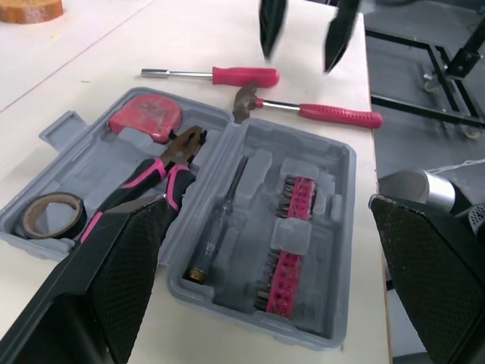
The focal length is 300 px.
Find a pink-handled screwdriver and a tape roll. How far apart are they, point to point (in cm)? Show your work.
Pink-handled screwdriver: at (236, 76), depth ~ 37.5 cm
Tape roll: at (32, 212), depth ~ 21.9 cm
Gap in the image plane ~ 21.5 cm
Depth gap = 37.5 - 21.9 = 15.6 cm
Distance = sqrt(gap in the image plane**2 + depth gap**2) = sqrt(21.5**2 + 15.6**2) = 26.6 cm
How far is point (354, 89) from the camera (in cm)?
41.9
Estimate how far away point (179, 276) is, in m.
0.194
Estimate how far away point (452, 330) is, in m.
0.063
